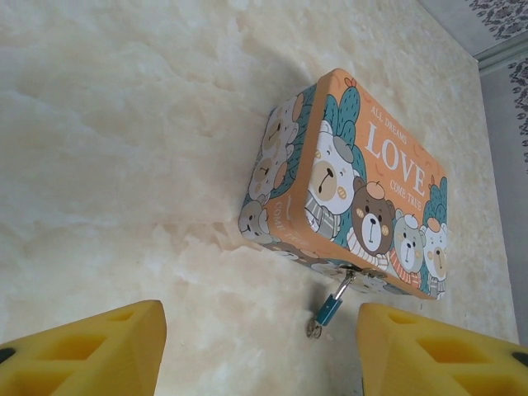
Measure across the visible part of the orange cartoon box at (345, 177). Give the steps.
Real size ≈ 18.3 cm
Endpoints: (262, 140), (446, 223)
Size in pixels = sqrt((446 - 262)^2 + (223 - 140)^2) = 202 px
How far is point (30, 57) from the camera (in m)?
0.180
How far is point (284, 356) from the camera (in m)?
0.250
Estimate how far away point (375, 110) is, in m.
0.254
